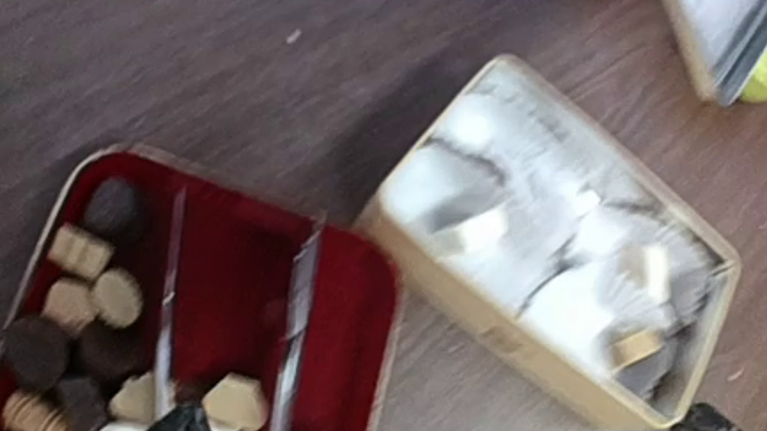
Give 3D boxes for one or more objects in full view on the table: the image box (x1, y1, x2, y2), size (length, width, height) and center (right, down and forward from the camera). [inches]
beige rectangular box: [360, 57, 739, 429]; [7.7, 5.0, 2.0]; [3.8, 0.9, 12.1] in

